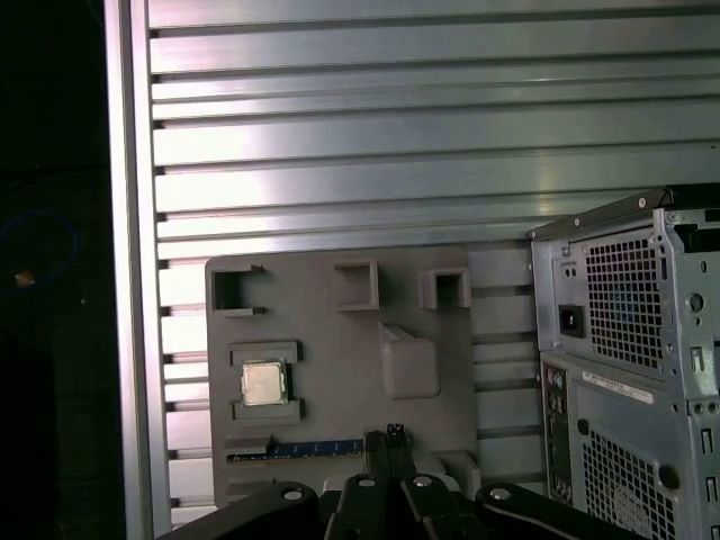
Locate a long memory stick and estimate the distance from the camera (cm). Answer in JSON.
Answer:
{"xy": [299, 448], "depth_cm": 35.3}

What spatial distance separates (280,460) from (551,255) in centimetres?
28.0

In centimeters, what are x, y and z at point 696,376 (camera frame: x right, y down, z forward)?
(15.8, 4.8, 20.7)

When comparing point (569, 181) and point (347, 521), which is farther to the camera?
point (569, 181)

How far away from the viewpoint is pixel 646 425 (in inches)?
9.27

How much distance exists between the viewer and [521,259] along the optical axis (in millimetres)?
381

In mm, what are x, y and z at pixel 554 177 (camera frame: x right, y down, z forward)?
(168, -85, 385)

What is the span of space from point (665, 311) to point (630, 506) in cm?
12.6

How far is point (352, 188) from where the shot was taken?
1.248 ft

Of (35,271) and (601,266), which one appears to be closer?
(601,266)

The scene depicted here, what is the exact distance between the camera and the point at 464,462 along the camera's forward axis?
355 mm

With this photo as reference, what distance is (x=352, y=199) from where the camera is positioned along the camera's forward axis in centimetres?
38.0

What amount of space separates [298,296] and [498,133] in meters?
0.223

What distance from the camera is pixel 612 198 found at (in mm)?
386

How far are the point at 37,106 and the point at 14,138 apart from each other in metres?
0.111

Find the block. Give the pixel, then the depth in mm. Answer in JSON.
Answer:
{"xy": [338, 338], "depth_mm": 369}

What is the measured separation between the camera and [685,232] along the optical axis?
8.37 inches

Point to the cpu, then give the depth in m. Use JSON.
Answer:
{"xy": [261, 385], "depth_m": 0.353}

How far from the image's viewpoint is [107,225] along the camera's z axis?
4.003 ft

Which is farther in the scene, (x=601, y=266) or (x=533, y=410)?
(x=533, y=410)
